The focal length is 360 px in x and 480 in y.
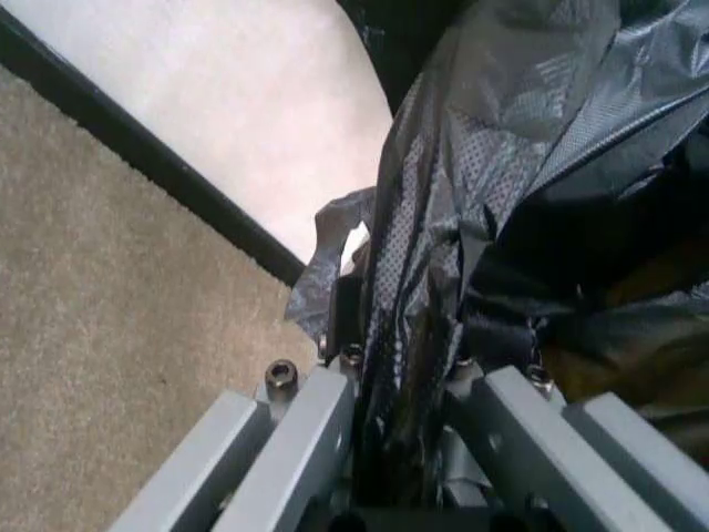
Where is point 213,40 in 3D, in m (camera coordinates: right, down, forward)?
(-0.134, -0.166, 0.346)

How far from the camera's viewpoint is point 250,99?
1.279 ft

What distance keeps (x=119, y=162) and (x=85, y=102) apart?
59mm

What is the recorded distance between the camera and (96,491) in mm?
342

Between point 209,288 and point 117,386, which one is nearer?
point 117,386

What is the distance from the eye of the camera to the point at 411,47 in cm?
32.5

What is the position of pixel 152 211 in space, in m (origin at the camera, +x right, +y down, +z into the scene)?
(-0.252, -0.056, 0.453)

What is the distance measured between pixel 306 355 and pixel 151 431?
0.886 feet

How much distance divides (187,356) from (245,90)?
0.251m

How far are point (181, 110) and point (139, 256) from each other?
14.0 centimetres

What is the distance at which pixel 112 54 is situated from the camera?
0.358 metres

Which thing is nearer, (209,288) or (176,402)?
(176,402)

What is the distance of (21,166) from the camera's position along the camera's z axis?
0.354 meters

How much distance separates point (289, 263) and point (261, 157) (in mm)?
172

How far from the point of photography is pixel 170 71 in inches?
14.52

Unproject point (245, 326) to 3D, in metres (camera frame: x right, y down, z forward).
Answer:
(-0.158, 0.063, 0.533)

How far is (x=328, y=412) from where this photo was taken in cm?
7.7

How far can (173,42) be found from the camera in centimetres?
34.8

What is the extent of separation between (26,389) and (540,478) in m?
0.414

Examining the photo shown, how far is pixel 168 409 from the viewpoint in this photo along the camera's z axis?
1.364 ft
